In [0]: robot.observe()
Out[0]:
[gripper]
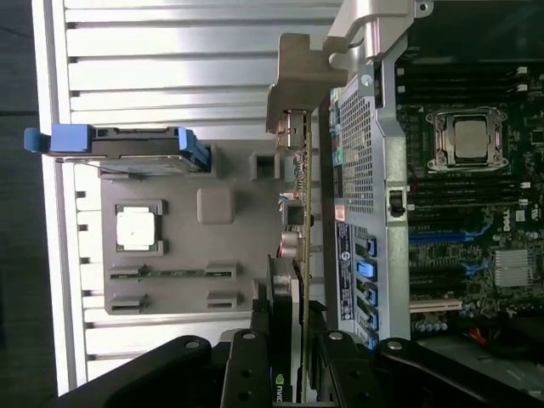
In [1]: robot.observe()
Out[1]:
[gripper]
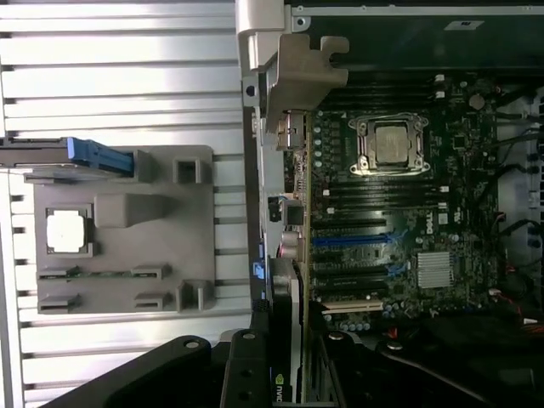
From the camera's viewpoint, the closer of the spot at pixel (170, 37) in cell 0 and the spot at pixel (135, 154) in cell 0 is the spot at pixel (135, 154) in cell 0.
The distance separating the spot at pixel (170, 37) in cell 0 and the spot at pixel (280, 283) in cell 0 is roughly 38 cm.
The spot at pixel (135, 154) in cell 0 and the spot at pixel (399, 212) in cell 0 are 20 cm apart.
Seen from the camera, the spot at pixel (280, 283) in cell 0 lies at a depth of 14 cm.
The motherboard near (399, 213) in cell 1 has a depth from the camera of 42 cm.
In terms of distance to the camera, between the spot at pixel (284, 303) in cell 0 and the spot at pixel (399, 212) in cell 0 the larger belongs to the spot at pixel (399, 212) in cell 0.
